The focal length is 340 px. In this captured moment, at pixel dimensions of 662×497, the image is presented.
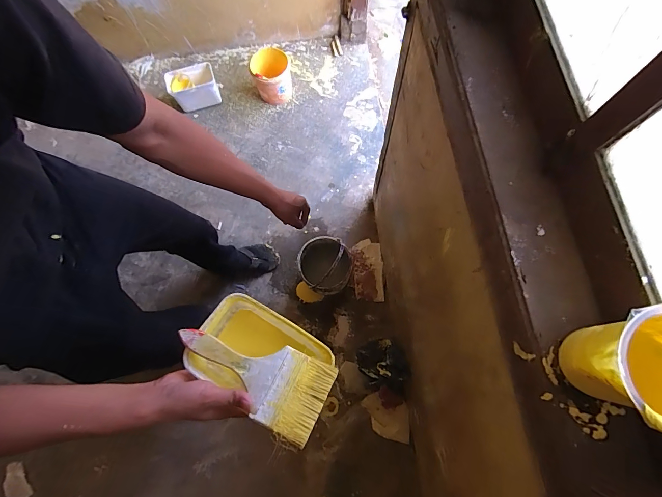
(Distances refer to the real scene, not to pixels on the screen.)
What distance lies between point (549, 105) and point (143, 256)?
1388 millimetres

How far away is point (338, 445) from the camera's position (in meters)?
1.145

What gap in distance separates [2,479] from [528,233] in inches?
69.86

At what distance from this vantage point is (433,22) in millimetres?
500

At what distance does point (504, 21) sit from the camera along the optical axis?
0.436 meters

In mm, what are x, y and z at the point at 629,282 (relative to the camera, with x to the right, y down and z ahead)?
(329, 38, 374)

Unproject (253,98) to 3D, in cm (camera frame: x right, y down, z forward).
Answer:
(-35.5, -69.2, 156.1)

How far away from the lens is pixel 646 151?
1.042 ft

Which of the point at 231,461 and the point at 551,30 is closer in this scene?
the point at 551,30

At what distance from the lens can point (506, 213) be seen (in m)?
0.410

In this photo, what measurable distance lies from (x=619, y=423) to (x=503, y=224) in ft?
0.751

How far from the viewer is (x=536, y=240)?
15.52 inches

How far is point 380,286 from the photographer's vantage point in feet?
4.242

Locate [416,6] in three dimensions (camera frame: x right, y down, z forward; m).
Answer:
(0.140, -0.396, 0.556)

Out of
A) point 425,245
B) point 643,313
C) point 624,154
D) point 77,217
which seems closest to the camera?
point 643,313

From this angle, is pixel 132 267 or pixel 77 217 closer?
pixel 77 217

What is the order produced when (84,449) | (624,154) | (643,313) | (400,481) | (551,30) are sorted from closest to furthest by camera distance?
(643,313)
(624,154)
(551,30)
(400,481)
(84,449)

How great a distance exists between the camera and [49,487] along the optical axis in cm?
118.4

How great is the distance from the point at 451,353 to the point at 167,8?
1.653 meters

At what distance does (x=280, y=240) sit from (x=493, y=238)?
103.0cm

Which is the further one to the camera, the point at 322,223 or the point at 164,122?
the point at 322,223

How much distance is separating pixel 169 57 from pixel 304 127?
30.17 inches

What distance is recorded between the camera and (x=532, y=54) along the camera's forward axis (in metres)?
0.420
